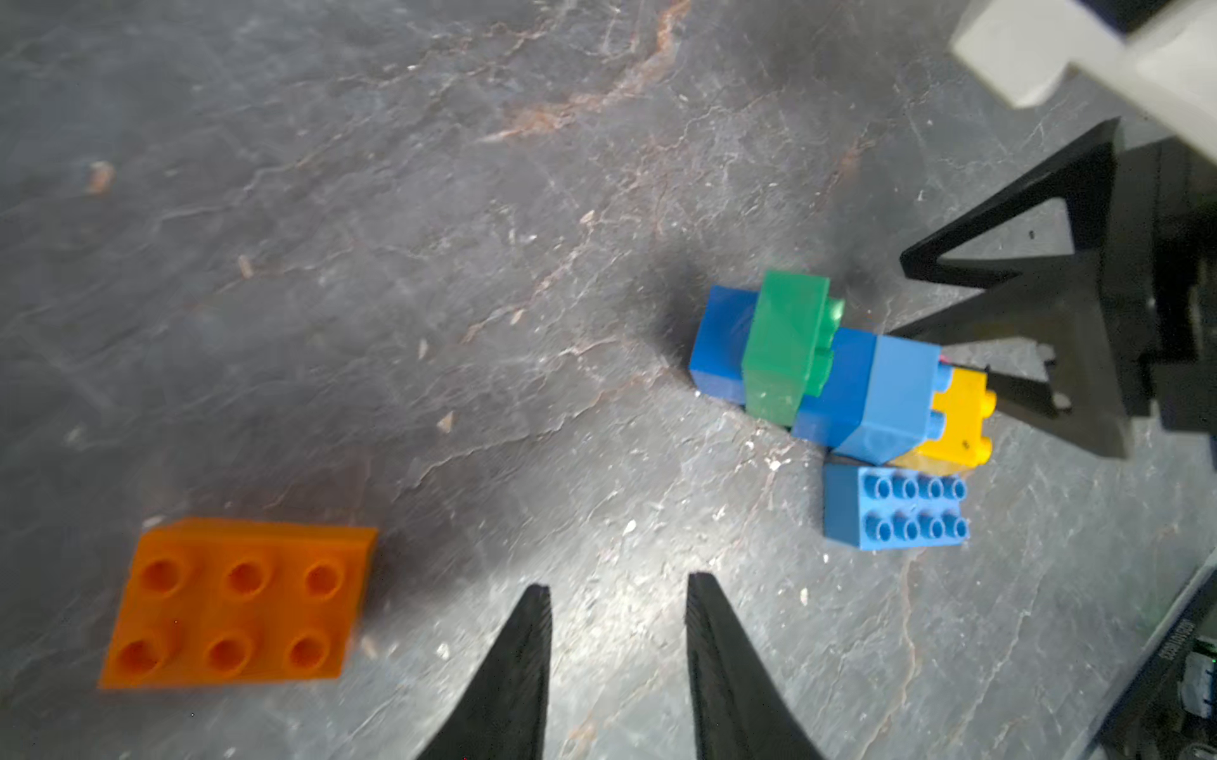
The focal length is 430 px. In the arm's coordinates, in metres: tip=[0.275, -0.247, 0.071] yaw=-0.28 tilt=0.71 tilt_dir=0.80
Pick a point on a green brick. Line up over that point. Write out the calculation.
Green brick: at (788, 354)
Going straight down, the gripper lands at: (551, 545)
Error right in the image ≈ 0.061 m
Error up in the image ≈ 0.059 m
Image right, in the arm's axes = (cos(yaw), sin(yaw)) = (cos(-0.28), sin(-0.28)) = (0.961, -0.276)
Image up, in the arm's axes = (-sin(yaw), cos(yaw)) = (0.276, 0.961)
Move = error right × image right + error up × image up = 0.061 × (0.961, -0.276) + 0.059 × (0.276, 0.961) = (0.075, 0.040) m
Goal = tip + move = (0.275, -0.247) + (0.075, 0.040) = (0.350, -0.207) m
Distance to move = √(0.075² + 0.040²) = 0.085 m
Lined up before the move (within 0.02 m)? 0.085 ≥ 0.02, so no
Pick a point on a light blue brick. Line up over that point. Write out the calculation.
Light blue brick: at (889, 508)
Going straight down, the gripper lands at: (551, 545)
Error right in the image ≈ 0.141 m
Error up in the image ≈ 0.007 m
Image right, in the arm's axes = (cos(yaw), sin(yaw)) = (cos(-0.28), sin(-0.28)) = (0.961, -0.276)
Image up, in the arm's axes = (-sin(yaw), cos(yaw)) = (0.276, 0.961)
Move = error right × image right + error up × image up = 0.141 × (0.961, -0.276) + 0.007 × (0.276, 0.961) = (0.137, -0.032) m
Goal = tip + move = (0.275, -0.247) + (0.137, -0.032) = (0.412, -0.279) m
Distance to move = √(0.137² + (-0.032)²) = 0.141 m
Lined up before the move (within 0.02 m)? 0.141 ≥ 0.02, so no
